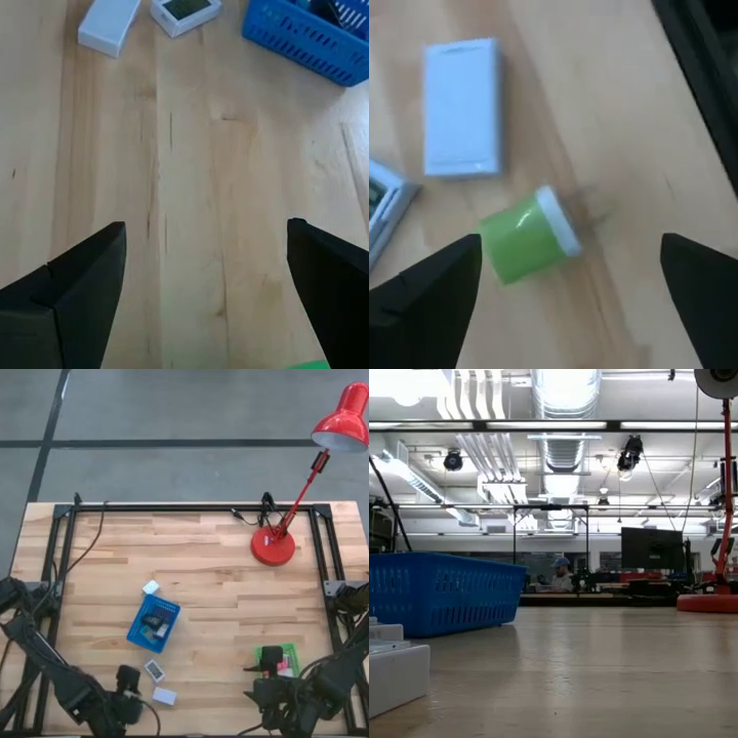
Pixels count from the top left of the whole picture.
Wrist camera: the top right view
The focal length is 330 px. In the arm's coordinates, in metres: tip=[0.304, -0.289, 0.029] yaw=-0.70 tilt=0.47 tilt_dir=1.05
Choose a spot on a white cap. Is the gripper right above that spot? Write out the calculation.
White cap: pixel (560, 221)
Going straight down, the gripper lands at: (573, 243)
Gap right in the picture ≈ -0.005 m
Gap up in the picture ≈ 0.008 m
Picture right, in the arm's axes = (cos(yaw), sin(yaw)) = (cos(-0.70), sin(-0.70)) = (0.765, -0.644)
Picture up, in the arm's axes = (-sin(yaw), cos(yaw)) = (0.644, 0.765)
Move = gap right × picture right + gap up × picture up = -0.005 × (0.765, -0.644) + 0.008 × (0.644, 0.765) = (0.001, 0.009) m
Target = tip + move = (0.304, -0.289) + (0.001, 0.009) = (0.305, -0.280) m
Length of the move = √(0.001² + 0.009²) = 0.009 m
Lined up (within 0.02 m)? 0.009 < 0.02, so yes
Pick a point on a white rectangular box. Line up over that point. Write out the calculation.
White rectangular box: pixel (460, 107)
Going straight down, the gripper lands at: (573, 243)
Gap right in the picture ≈ -0.048 m
Gap up in the picture ≈ 0.057 m
Picture right, in the arm's axes = (cos(yaw), sin(yaw)) = (cos(-0.70), sin(-0.70)) = (0.765, -0.644)
Picture up, in the arm's axes = (-sin(yaw), cos(yaw)) = (0.644, 0.765)
Move = gap right × picture right + gap up × picture up = -0.048 × (0.765, -0.644) + 0.057 × (0.644, 0.765) = (0.000, 0.075) m
Target = tip + move = (0.304, -0.289) + (0.000, 0.075) = (0.304, -0.214) m
Length of the move = √(0.000² + 0.075²) = 0.075 m
Already lined up (within 0.02 m)? 0.075 ≥ 0.02, so no
